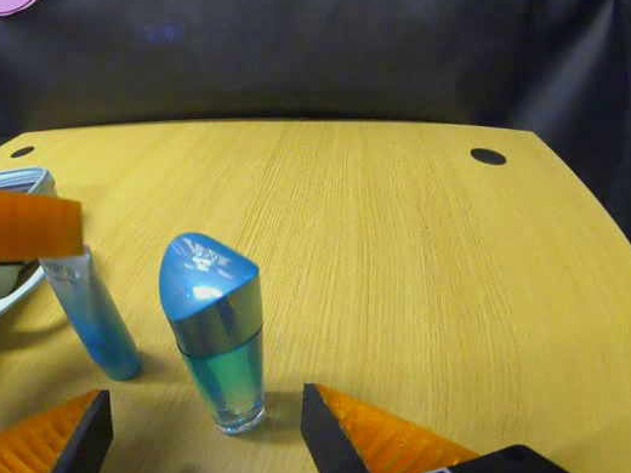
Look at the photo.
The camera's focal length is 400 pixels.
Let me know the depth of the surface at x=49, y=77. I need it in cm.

59.8

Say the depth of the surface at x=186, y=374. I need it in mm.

245

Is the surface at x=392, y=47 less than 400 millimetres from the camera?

No

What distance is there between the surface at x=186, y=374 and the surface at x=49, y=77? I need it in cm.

74.1

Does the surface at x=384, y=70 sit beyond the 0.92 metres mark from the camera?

No

